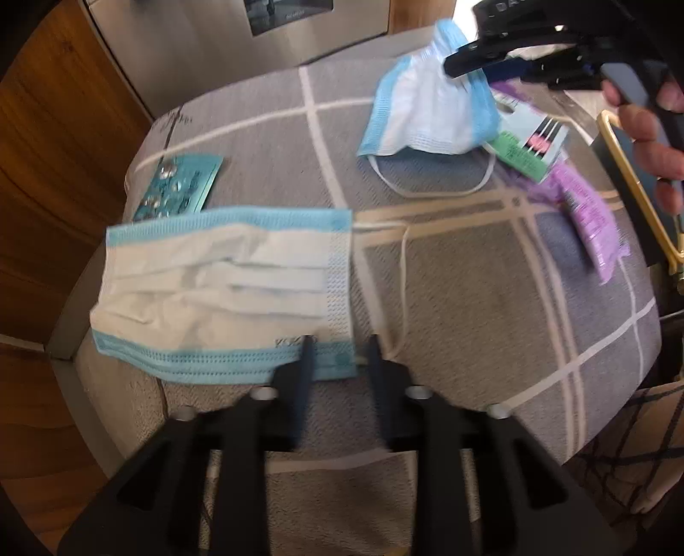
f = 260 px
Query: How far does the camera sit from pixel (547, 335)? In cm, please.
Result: 12.6
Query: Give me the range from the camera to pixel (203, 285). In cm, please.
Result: 13.2
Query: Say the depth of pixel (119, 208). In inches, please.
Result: 11.8
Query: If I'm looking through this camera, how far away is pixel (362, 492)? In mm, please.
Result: 105
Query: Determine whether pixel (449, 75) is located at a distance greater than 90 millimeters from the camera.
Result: Yes.
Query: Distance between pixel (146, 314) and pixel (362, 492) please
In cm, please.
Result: 15.6
